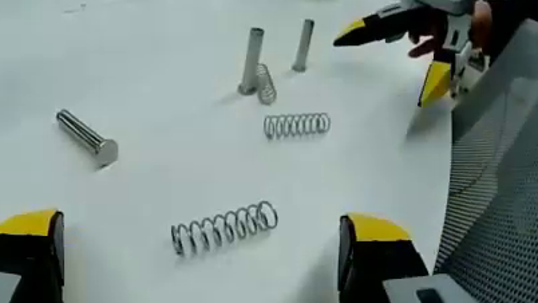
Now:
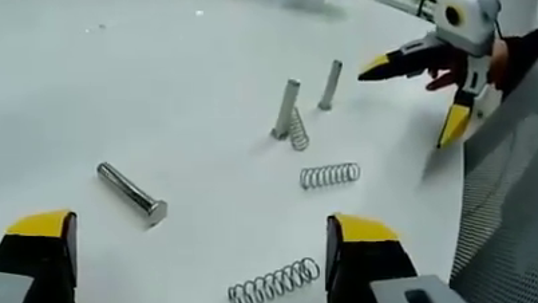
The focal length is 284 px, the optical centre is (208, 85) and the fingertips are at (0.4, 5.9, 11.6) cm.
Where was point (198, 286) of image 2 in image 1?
[144, 227]
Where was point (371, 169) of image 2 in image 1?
[347, 127]
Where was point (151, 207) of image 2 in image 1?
[100, 144]
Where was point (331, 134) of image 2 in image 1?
[303, 93]
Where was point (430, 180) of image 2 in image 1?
[414, 139]
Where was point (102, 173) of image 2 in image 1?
[61, 120]
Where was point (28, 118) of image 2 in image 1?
[5, 82]
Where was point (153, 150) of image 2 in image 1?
[115, 103]
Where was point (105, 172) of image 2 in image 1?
[63, 119]
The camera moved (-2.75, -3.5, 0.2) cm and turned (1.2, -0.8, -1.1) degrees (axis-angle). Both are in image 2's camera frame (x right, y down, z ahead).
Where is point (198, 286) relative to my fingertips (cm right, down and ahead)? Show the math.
Match in image 1: (144, 227)
Lens distortion: too large to triangulate
Depth by eye ≈ 12.7 cm
Right of the camera ≈ -0.5 cm
Down from the camera ≈ 10.9 cm
Offset = (right, down, depth) - fingertips = (-0.5, 10.9, 12.7) - (0.4, 5.9, 11.6) = (-0.9, 5.0, 1.1) cm
Is that point where the fingertips would close? no
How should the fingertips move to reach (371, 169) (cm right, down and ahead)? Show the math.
Match in image 1: (347, 127)
Lens distortion: too large to triangulate
Depth by eye ≈ 21.9 cm
Right of the camera ≈ 14.8 cm
Down from the camera ≈ 7.6 cm
Offset = (right, down, depth) - fingertips = (14.8, 7.6, 21.9) - (0.4, 5.9, 11.6) = (14.4, 1.7, 10.3) cm
Is that point where the fingertips would close? no
